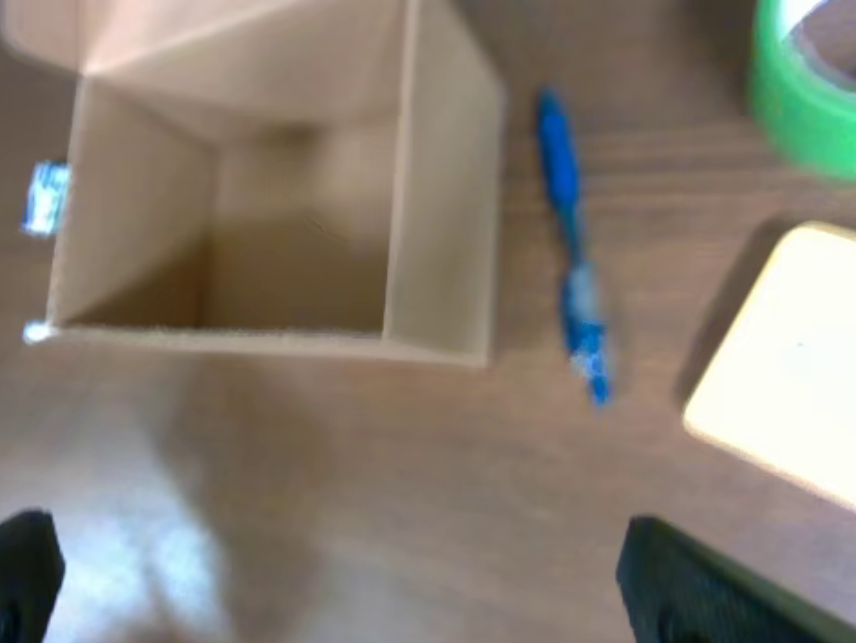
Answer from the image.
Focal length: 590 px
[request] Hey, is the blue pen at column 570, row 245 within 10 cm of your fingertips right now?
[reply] No.
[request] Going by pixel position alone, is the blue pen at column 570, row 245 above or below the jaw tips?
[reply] Above.
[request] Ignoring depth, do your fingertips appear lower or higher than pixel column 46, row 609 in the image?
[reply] Higher.
